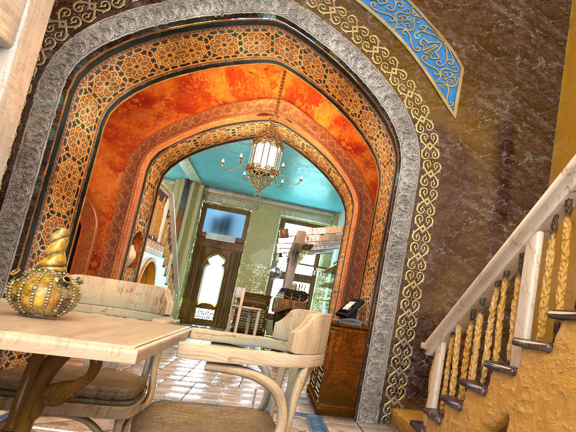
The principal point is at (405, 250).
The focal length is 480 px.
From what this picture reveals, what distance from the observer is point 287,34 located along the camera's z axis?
580 cm

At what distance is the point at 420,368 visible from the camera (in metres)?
5.66

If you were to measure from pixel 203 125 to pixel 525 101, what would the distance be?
17.7 feet

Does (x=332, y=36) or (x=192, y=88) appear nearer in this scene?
(x=332, y=36)

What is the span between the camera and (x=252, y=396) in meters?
5.80

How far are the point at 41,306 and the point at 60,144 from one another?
14.0 ft

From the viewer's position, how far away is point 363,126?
658 cm

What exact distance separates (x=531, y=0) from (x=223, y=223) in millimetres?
12271

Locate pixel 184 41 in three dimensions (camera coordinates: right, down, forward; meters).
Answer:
(-2.61, -2.44, 5.60)

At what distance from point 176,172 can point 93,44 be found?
994cm

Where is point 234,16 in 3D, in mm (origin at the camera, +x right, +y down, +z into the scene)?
(-1974, -2669, 5457)

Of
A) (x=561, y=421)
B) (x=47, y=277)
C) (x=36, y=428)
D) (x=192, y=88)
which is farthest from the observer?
(x=192, y=88)

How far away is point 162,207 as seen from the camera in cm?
1002

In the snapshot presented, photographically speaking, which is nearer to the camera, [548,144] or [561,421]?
[561,421]

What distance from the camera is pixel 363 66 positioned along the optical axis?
570cm

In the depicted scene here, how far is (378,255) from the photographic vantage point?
5883 millimetres

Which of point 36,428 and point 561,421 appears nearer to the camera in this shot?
point 561,421

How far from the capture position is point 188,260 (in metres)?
15.2

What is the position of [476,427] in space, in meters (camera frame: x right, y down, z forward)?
(0.55, 1.27, 3.45)

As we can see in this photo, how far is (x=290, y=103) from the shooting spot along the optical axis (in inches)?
336

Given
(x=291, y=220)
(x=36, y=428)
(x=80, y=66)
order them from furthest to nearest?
1. (x=291, y=220)
2. (x=80, y=66)
3. (x=36, y=428)

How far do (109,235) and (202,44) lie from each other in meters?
3.75

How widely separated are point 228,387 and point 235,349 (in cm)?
494
